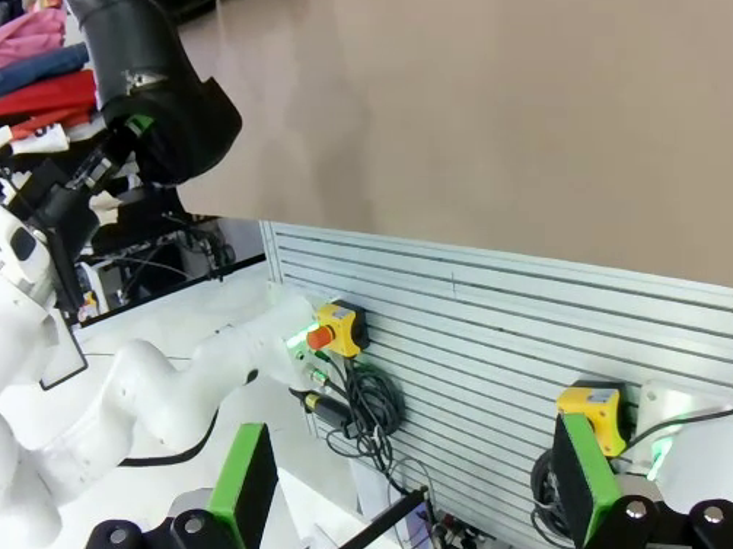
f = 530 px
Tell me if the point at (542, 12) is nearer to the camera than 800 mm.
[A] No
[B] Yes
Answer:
[B] Yes
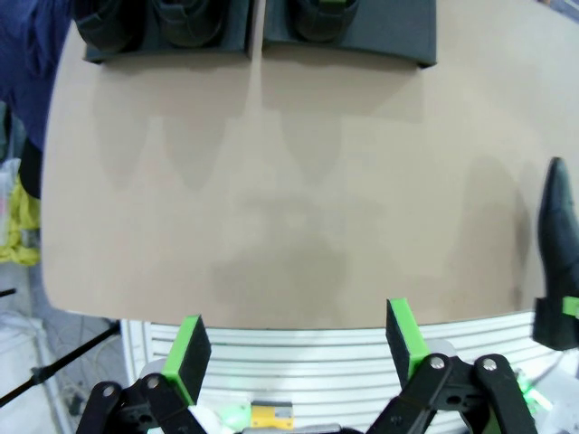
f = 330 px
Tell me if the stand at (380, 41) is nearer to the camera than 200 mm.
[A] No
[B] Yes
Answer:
[A] No
